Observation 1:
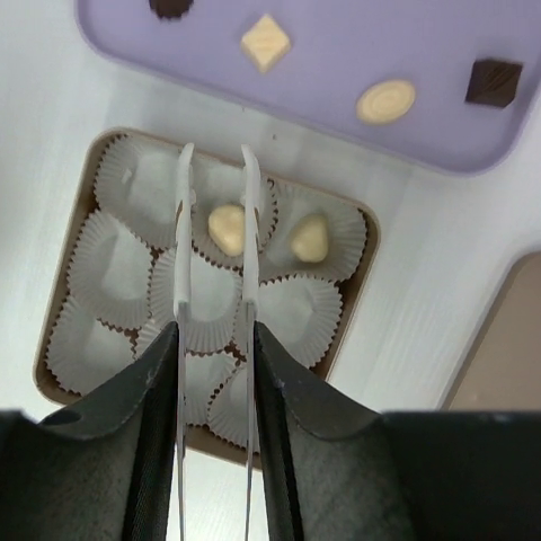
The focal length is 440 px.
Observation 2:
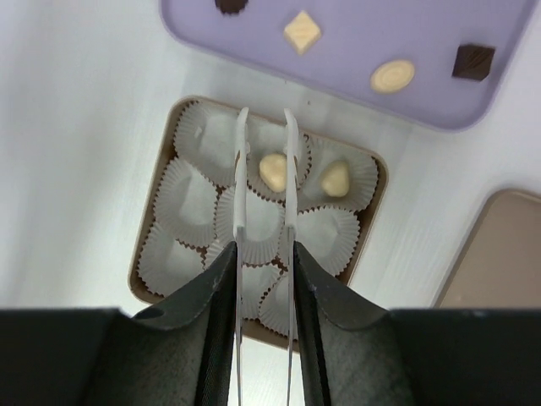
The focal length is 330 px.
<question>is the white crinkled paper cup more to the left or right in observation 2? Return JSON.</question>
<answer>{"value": "left"}</answer>
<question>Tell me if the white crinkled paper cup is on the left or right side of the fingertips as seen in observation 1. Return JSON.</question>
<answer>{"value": "left"}</answer>
